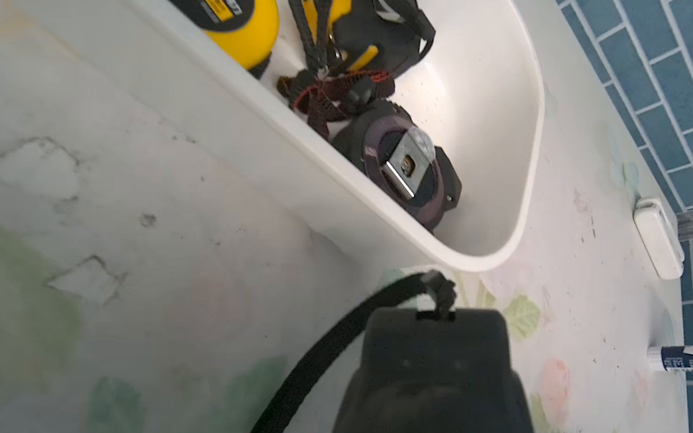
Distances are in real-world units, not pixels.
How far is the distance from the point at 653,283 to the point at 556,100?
0.272 m

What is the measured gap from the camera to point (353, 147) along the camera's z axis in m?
0.170

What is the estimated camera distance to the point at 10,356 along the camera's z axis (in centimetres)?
12.5

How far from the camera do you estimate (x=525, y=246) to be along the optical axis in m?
0.285

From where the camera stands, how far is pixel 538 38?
384mm

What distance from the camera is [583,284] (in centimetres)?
32.7

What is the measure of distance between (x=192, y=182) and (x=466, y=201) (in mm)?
134

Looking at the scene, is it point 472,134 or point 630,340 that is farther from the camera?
point 630,340

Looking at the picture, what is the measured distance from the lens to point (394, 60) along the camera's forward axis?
20.3 cm

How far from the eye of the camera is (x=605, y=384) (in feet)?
1.020

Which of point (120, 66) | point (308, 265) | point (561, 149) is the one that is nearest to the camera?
point (120, 66)

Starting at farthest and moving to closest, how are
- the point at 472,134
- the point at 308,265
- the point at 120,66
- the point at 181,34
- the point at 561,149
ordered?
the point at 561,149 > the point at 472,134 > the point at 308,265 > the point at 120,66 > the point at 181,34

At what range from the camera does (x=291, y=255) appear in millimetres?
177

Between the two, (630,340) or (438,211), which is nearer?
(438,211)

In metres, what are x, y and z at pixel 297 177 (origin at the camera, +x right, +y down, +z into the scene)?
(-0.015, -0.012, 0.139)

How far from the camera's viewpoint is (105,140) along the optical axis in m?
0.151

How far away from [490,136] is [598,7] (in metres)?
0.369

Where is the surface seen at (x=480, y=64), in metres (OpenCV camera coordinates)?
(0.087, -0.090, 0.241)

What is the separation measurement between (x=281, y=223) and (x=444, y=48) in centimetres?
15.7

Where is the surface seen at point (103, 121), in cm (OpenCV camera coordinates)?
(-8.1, -3.0, 15.2)

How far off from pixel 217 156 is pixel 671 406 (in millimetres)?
543

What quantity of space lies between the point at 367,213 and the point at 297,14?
9.5cm
